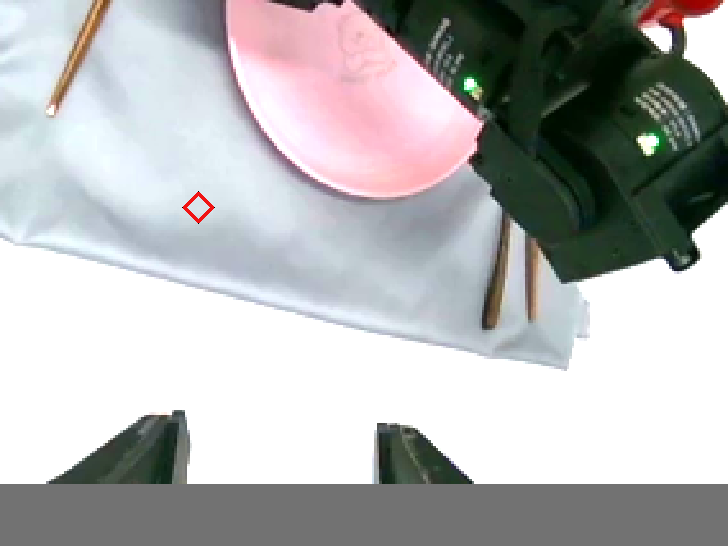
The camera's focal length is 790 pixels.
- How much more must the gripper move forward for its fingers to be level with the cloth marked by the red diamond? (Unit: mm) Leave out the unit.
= 269
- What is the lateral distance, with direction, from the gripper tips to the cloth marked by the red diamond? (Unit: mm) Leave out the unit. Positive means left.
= 59
